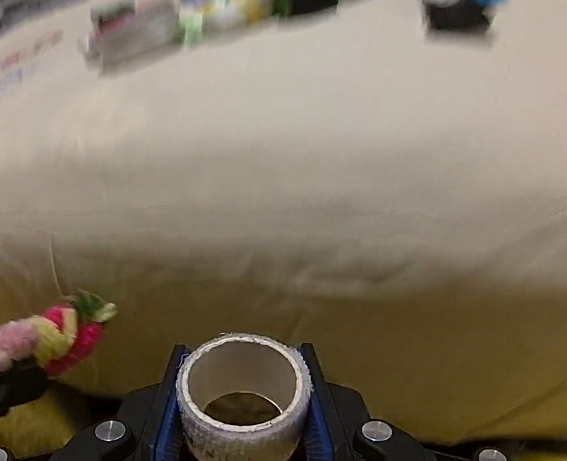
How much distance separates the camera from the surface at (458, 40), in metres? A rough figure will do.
0.20 metres
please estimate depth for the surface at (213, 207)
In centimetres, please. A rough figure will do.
16 centimetres
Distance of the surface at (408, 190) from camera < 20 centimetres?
yep
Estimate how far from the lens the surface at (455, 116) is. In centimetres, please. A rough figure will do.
15 centimetres
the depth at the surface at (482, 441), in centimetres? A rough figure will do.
25 centimetres
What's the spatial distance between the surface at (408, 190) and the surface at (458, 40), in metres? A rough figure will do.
0.13 metres
